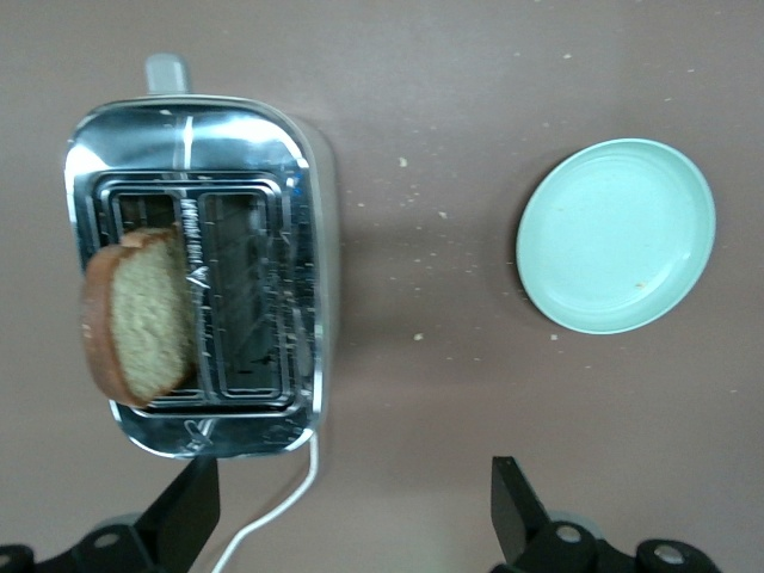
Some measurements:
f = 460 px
Prompt: Out of the slice and the plate @ x=616, y=232, which is larger in reality?
[a] the slice
[b] the plate
Response: [b] the plate

Prompt: Assuming the camera doesn't move, which way should the plate @ x=616, y=232 be pushed sideways so it sits in the horizontal centre of the image?
[a] left
[b] right
Response: [a] left

Prompt: The toaster remains still. In the picture, must the slice travel down or up to get to it?
[a] up
[b] down
Response: [a] up

